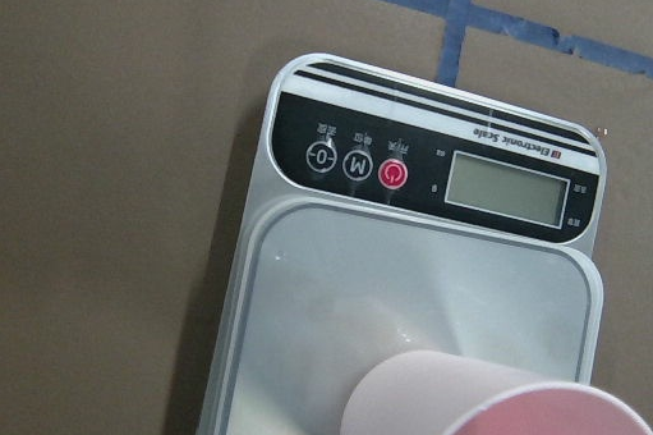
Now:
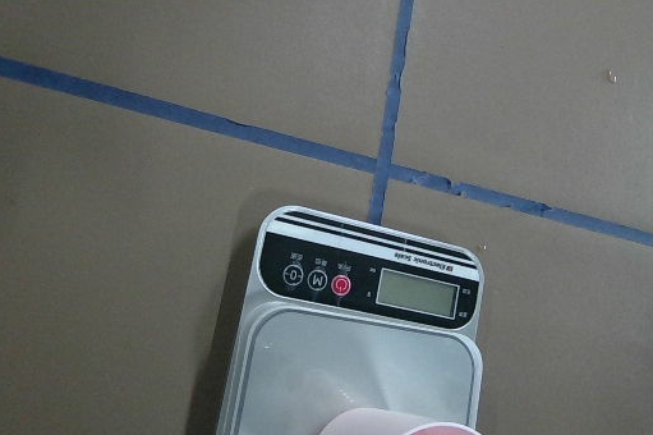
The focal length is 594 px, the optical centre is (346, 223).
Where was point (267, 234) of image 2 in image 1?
[283, 96]
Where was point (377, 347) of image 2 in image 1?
[445, 264]
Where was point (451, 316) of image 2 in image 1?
[557, 224]
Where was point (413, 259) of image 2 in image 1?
[502, 138]
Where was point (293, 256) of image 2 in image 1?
[321, 129]
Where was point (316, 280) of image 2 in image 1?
[355, 166]
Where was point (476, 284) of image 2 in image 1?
[594, 179]
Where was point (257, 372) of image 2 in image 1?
[265, 294]
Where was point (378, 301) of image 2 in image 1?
[449, 199]
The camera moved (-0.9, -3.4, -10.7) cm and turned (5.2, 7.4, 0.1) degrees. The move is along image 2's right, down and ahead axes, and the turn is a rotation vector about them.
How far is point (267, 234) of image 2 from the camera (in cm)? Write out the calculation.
Same point in image 1: (283, 96)
Lens distortion: small
Without the rotation = (283, 96) rotated by (-5.2, -7.4, -0.1) degrees = (205, 150)
Disparity in y = 150 − 234 = -84 px
Pixels from centre = 150 − 223 = -73 px
Depth = (focal length × move down − pixels from centre × move ahead) ÷ disparity = (594 × (-3.4) − (-73) × (-10.7)) ÷ (-84) = (-2019.6 − 781.1) ÷ (-84) = -2800.7 ÷ (-84) = 33.3 cm
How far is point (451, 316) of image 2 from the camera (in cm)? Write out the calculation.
Same point in image 1: (557, 224)
Lens distortion: small
Without the rotation = (557, 224) rotated by (-5.2, -7.4, -0.1) degrees = (475, 277)
Disparity in y = 277 − 316 = -39 px
Pixels from centre = 277 − 223 = 54 px
Depth = (focal length × move down − pixels from centre × move ahead) ÷ disparity = (594 × (-3.4) − 54 × (-10.7)) ÷ (-39) = (-2019.6 − (-577.8)) ÷ (-39) = -1441.8 ÷ (-39) = 37.0 cm
